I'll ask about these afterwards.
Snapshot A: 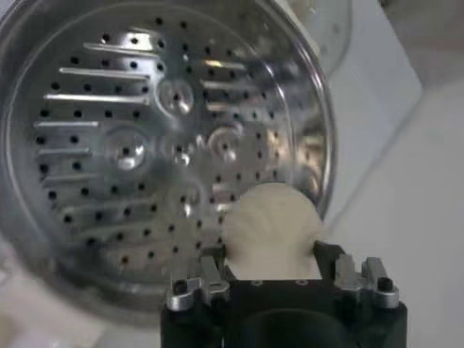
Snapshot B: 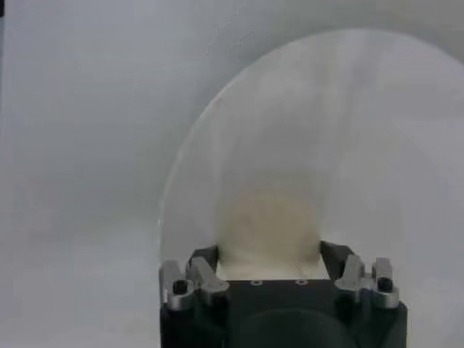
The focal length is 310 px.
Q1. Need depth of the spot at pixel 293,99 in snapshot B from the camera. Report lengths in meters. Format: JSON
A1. {"estimate_m": 0.224}

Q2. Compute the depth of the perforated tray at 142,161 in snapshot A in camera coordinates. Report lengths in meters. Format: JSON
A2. {"estimate_m": 0.311}

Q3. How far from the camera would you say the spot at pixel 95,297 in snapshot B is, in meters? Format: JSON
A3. {"estimate_m": 0.231}

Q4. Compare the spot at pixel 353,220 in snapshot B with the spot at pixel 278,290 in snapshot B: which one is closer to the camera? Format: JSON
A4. {"estimate": "spot at pixel 278,290 in snapshot B"}

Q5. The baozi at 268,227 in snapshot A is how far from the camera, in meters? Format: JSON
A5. {"estimate_m": 0.221}

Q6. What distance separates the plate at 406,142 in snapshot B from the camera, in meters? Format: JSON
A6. {"estimate_m": 0.245}

